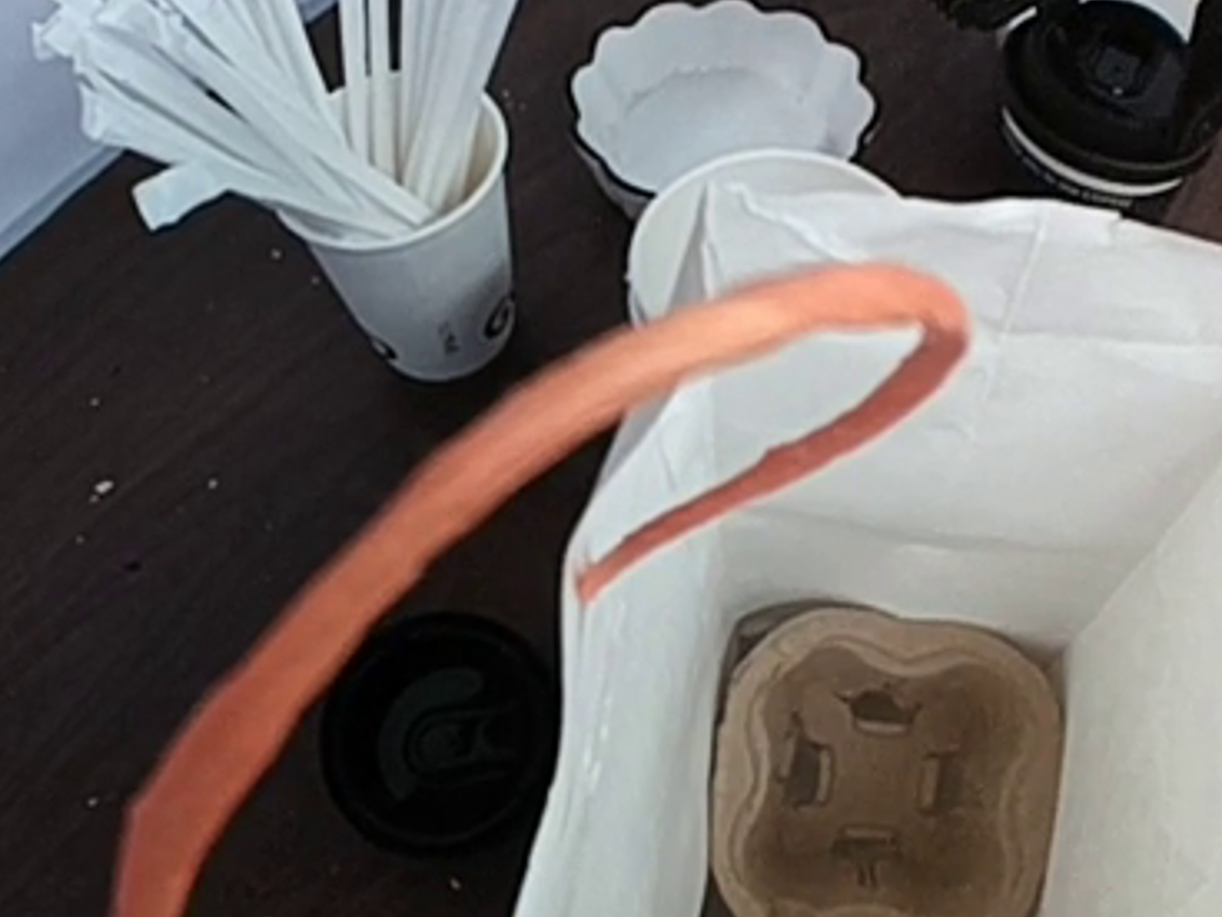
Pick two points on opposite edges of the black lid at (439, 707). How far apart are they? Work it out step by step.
Real size ≈ 8.5 cm
Edges: (439, 616), (439, 852)
Size in pixels = 852 - 616 = 236 px
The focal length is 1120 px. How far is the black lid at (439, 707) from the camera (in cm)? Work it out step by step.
Depth = focal length * real size / size in pixels = 1120 * 8.5 / 236 = 40.3 cm
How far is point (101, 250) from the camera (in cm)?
53.8
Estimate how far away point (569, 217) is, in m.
0.503
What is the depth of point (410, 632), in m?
0.403
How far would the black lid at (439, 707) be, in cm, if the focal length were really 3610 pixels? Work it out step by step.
Depth = focal length * real size / size in pixels = 3610 * 8.5 / 236 = 130.0 cm
